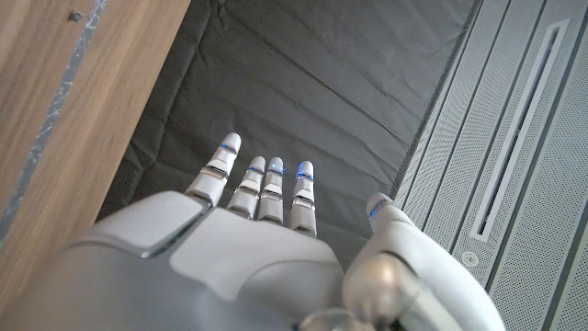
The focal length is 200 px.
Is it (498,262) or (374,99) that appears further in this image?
(498,262)

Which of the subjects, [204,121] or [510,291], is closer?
[204,121]

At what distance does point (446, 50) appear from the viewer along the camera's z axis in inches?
29.04

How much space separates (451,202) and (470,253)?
26.2 centimetres

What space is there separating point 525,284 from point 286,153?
114.0cm

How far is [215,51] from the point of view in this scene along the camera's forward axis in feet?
1.664

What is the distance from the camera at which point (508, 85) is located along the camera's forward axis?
1144 mm

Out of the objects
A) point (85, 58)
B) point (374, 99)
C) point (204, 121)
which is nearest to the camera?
point (85, 58)

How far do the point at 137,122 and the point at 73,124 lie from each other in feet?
0.677

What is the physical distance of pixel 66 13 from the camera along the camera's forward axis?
0.667 feet

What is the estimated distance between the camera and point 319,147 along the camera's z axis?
0.627 metres

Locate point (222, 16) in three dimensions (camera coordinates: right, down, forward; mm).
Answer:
(-168, -353, 503)

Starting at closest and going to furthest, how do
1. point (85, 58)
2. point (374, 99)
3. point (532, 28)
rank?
point (85, 58)
point (374, 99)
point (532, 28)

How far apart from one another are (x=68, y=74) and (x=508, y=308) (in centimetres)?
147.7

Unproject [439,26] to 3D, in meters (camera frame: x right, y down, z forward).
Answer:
(0.527, -0.472, 0.719)

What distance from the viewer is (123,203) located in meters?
0.498

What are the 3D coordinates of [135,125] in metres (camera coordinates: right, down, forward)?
(-0.359, -0.097, 0.470)

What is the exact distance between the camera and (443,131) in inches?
49.02

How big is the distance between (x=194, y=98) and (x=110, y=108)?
18.2 cm

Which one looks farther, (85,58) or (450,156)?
(450,156)

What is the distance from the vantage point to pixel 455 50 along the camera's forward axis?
2.497 feet

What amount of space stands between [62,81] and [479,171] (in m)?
1.573

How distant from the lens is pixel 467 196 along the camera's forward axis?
3.664 ft
